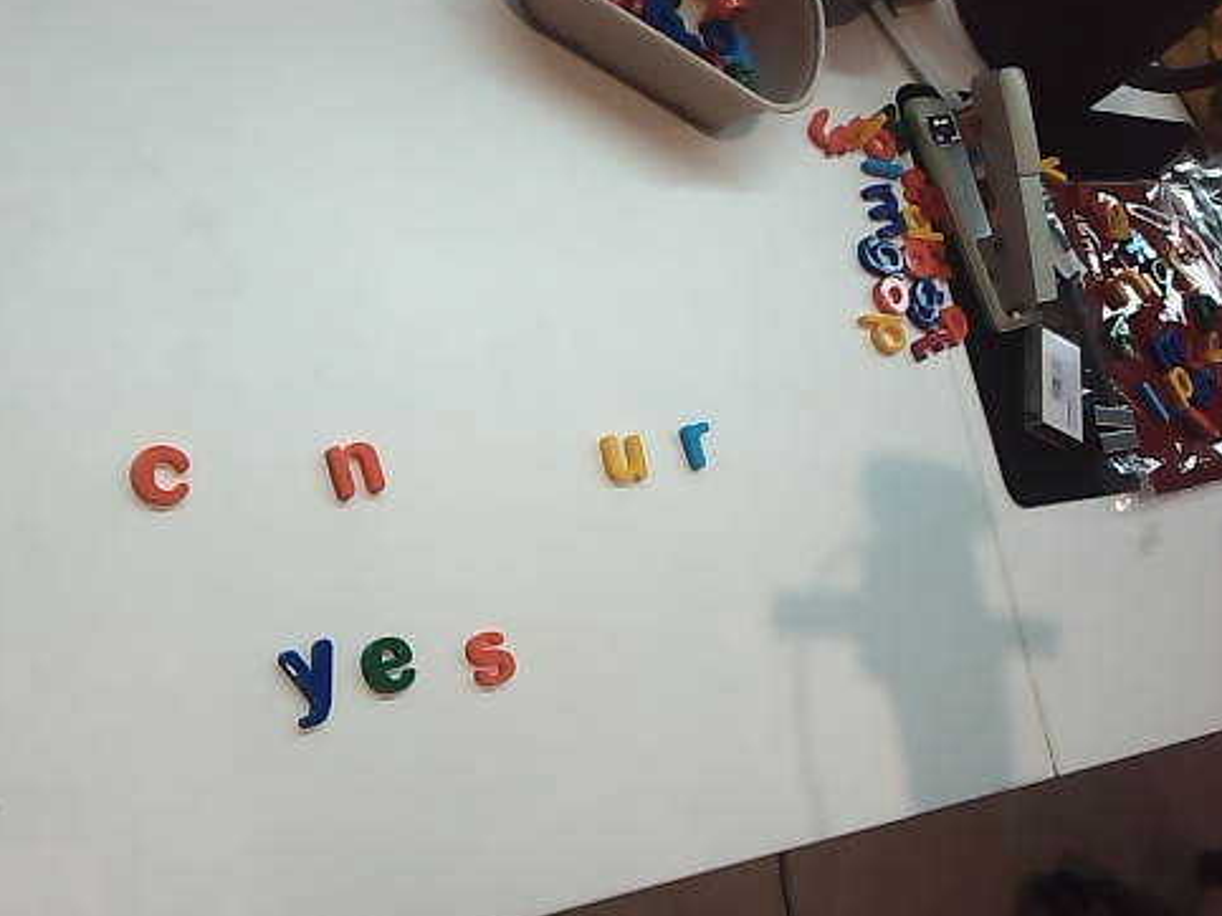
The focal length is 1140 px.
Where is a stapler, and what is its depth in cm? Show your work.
Pixel: (1005, 244)
Endpoints: (964, 103), (1011, 329)
Apparent size = √((1011 − 964)² + (329 − 103)²) = 231 px
Physical size ≈ 14.7 cm
Depth = focal length × physical size / apparent size = 1140 × 14.7 / 231 = 72.5 cm
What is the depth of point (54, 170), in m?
0.471
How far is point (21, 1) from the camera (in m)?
0.482
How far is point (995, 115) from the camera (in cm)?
70.7
